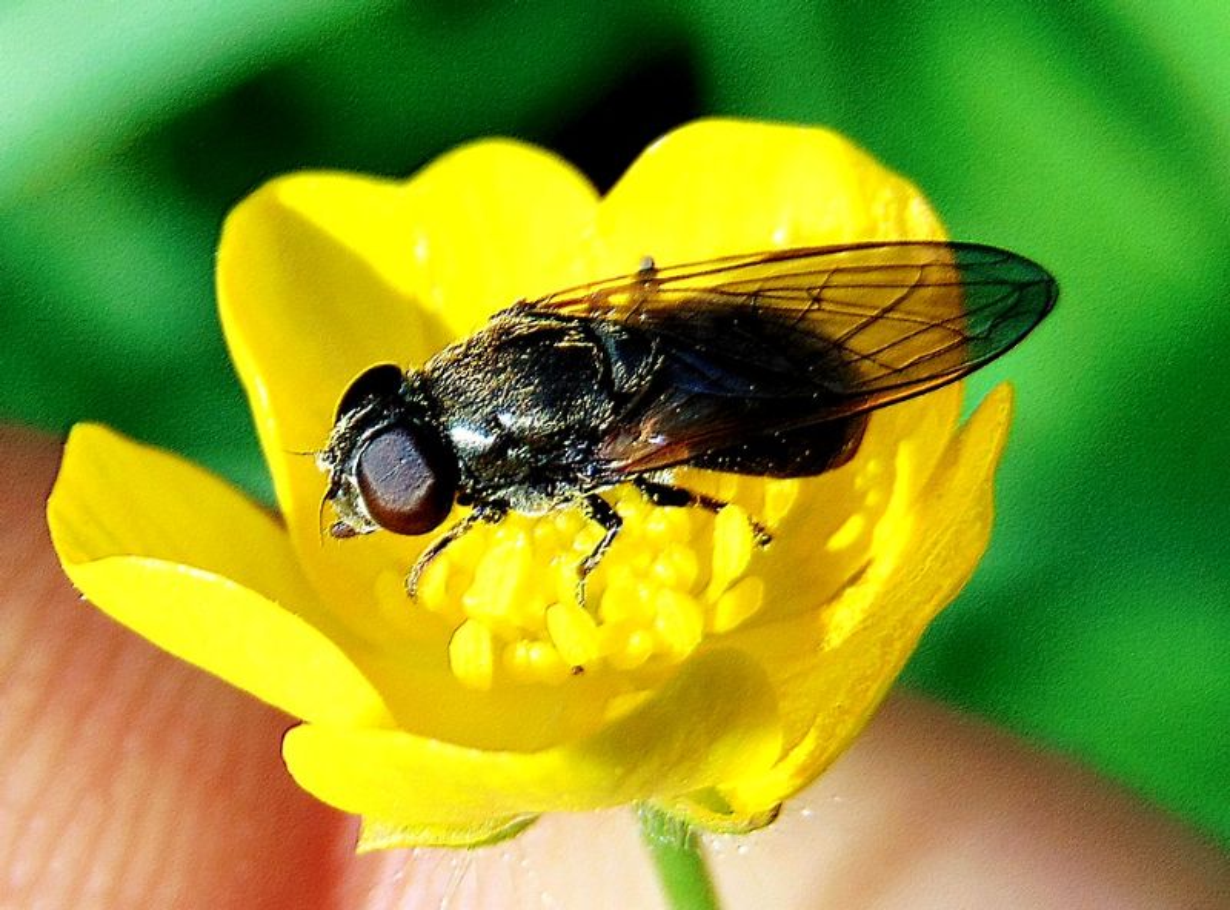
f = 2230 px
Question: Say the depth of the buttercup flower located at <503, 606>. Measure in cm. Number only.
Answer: 3.7

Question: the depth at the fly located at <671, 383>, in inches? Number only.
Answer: 1.4

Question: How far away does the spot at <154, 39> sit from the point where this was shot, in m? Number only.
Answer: 0.042

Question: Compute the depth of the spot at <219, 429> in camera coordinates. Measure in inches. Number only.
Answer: 2.0

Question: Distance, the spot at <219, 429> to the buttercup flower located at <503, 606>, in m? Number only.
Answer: 0.016

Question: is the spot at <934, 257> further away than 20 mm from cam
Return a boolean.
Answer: true

